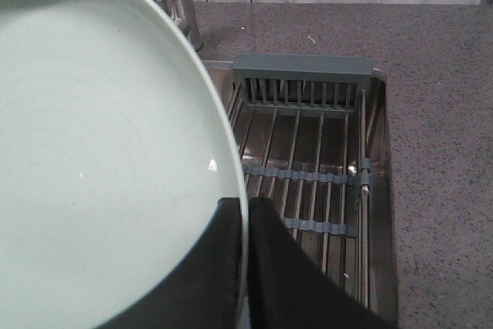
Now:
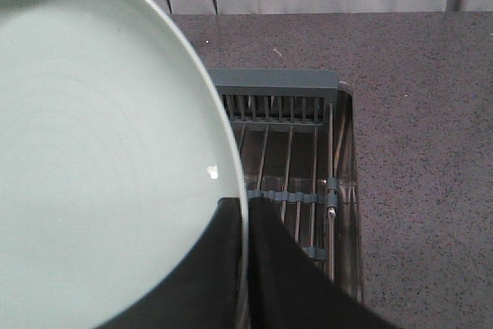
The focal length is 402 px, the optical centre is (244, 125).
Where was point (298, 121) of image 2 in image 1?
[329, 107]
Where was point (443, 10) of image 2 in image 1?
[477, 3]
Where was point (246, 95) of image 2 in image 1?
[278, 80]
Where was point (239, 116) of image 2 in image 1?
[271, 100]
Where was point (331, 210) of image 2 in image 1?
[365, 187]
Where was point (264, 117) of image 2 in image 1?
[295, 102]
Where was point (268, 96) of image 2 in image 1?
[301, 81]
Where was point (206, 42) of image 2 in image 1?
[242, 28]
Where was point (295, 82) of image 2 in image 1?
[329, 68]
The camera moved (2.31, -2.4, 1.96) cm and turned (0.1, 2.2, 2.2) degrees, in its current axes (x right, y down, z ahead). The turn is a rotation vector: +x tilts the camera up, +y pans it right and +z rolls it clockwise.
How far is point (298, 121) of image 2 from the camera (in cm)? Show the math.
Same point in image 1: (329, 107)
Lens distortion: small
Without the rotation = (329, 107) rotated by (-0.1, -2.2, -2.2) degrees = (312, 105)
Disparity in y = 105 - 121 = -16 px
Pixels from centre = 105 - 125 = -20 px
Depth = (focal length * move down - pixels from centre * move ahead) / disparity = (402 * (-2.4) - (-20) * 1.96) / (-16) = (-964.8 - (-39.2)) / (-16) = -925.6 / (-16) = 57.9 cm
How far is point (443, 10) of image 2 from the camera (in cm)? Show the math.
Same point in image 1: (477, 3)
Lens distortion: small
Without the rotation = (477, 3) rotated by (-0.1, -2.2, -2.2) degrees = (452, -2)
Disparity in y = -2 - 10 = -12 px
Pixels from centre = -2 - 125 = -127 px
Depth = (focal length * move down - pixels from centre * move ahead) / disparity = (402 * (-2.4) - (-127) * 1.96) / (-12) = (-964.8 - (-248.92)) / (-12) = -715.88 / (-12) = 59.7 cm
